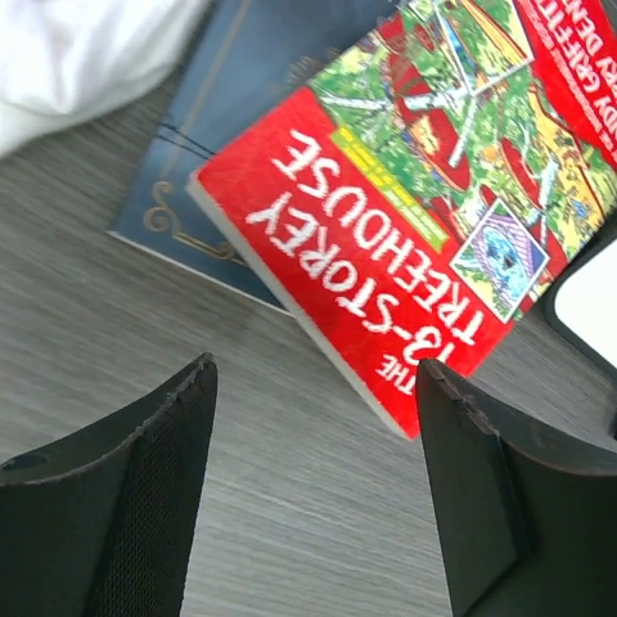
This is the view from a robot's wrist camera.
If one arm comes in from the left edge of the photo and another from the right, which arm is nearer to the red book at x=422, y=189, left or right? right
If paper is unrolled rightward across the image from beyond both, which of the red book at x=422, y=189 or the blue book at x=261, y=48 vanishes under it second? the red book
